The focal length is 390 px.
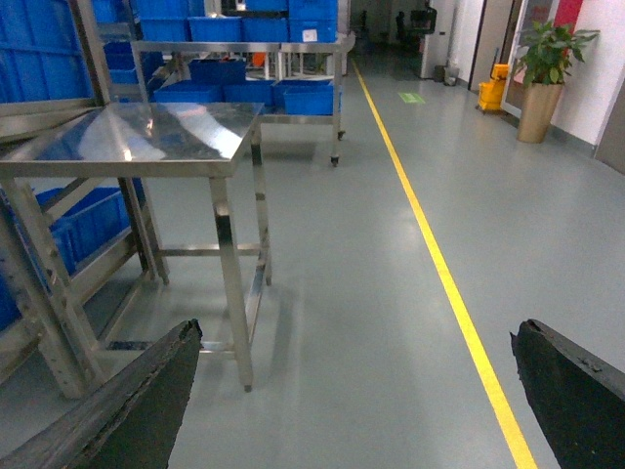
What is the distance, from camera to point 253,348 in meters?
1.426

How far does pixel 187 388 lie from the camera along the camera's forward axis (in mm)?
93

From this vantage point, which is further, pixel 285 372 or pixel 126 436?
pixel 285 372

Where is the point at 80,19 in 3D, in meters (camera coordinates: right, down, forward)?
(-0.745, -0.702, 1.226)

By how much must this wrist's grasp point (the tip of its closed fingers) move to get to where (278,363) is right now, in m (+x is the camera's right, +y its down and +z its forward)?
(-0.147, 0.399, 1.262)

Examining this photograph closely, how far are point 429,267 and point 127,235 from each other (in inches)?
53.25

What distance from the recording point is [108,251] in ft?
4.840

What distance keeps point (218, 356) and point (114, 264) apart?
25.75 inches

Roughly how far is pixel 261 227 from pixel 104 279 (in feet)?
2.013

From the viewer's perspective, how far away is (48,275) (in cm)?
101.3

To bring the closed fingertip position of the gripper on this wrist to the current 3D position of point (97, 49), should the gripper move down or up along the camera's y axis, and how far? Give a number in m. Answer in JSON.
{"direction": "up", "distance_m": 0.659}

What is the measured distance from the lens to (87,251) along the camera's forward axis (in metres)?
1.437

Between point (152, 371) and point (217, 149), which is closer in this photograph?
point (152, 371)

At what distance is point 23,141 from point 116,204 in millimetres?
635

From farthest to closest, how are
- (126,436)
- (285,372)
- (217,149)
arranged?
(285,372) → (217,149) → (126,436)

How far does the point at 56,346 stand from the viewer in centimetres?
109.7

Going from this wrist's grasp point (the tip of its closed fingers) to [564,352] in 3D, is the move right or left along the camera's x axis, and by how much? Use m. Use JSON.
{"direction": "right", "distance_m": 0.046}

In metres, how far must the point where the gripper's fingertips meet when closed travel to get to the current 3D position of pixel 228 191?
0.846

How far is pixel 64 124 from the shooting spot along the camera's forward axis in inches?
44.15

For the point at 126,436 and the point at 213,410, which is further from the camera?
the point at 213,410

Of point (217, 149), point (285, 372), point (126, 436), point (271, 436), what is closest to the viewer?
point (126, 436)

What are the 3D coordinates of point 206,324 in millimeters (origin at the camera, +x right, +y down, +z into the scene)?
(-438, 321, 1532)

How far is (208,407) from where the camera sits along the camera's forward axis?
1.208 metres

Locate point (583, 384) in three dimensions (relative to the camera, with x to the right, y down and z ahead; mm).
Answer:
(53, 28, 78)

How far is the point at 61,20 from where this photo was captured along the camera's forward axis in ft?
4.051

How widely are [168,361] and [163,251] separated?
1.691m

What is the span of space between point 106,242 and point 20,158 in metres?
0.725
